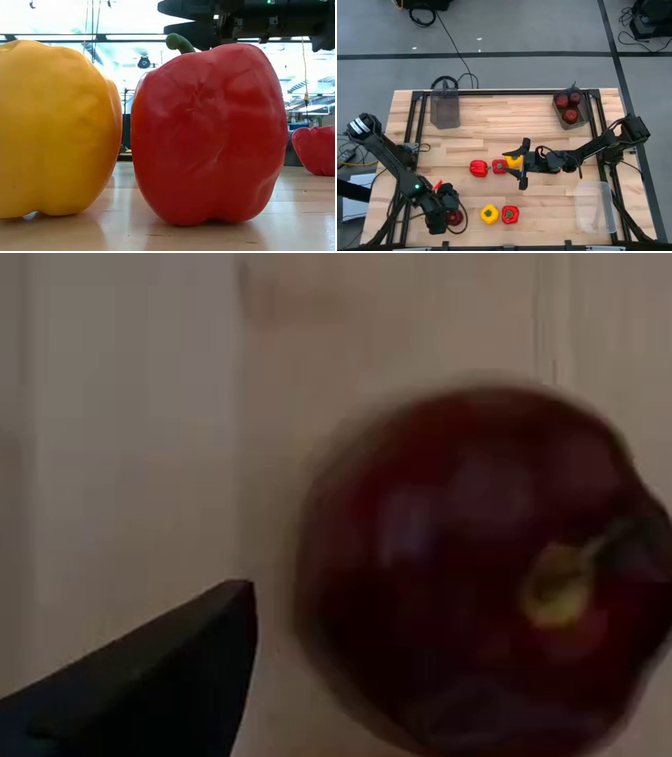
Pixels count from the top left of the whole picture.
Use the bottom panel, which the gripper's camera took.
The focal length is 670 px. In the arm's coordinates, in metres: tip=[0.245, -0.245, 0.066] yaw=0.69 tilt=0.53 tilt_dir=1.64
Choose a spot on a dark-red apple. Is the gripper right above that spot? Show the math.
Dark-red apple: pixel (486, 568)
Going straight down, the gripper lands at: (477, 613)
Gap right in the picture ≈ 0.000 m
Gap up in the picture ≈ 0.008 m
Picture right, in the arm's axes = (cos(yaw), sin(yaw)) = (cos(0.69), sin(0.69)) = (0.771, 0.637)
Picture up, in the arm's axes = (-sin(yaw), cos(yaw)) = (-0.637, 0.771)
Move = gap right × picture right + gap up × picture up = 0.000 × (0.771, 0.637) + 0.008 × (-0.637, 0.771) = (-0.005, 0.006) m
Goal = tip + move = (0.245, -0.245) + (-0.005, 0.006) = (0.240, -0.239) m
Length of the move = √((-0.005)² + 0.006²) = 0.008 m
Lined up (within 0.02 m)? 0.008 < 0.02, so yes
